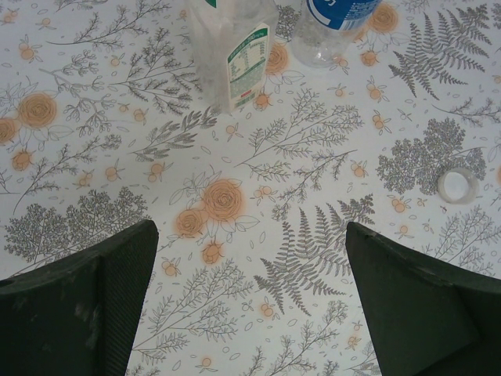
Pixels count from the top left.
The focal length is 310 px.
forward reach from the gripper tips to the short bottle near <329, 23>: 21.3 centimetres
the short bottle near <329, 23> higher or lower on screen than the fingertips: higher
